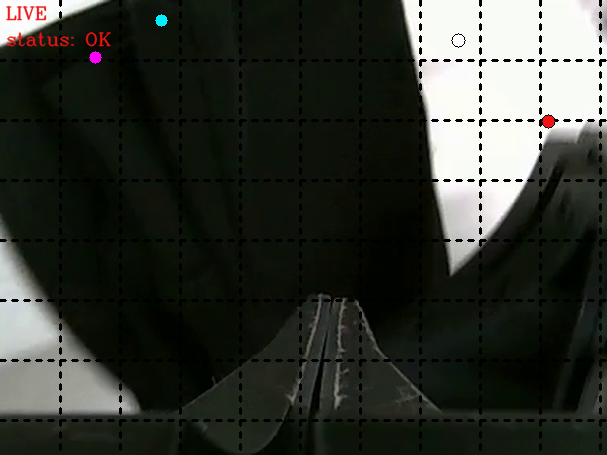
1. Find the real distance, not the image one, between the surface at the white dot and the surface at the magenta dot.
0.184 m.
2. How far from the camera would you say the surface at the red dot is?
0.375 m.
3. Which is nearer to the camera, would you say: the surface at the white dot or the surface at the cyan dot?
The surface at the cyan dot.
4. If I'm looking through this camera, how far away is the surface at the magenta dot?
0.197 m.
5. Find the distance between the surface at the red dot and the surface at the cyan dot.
0.258 m.
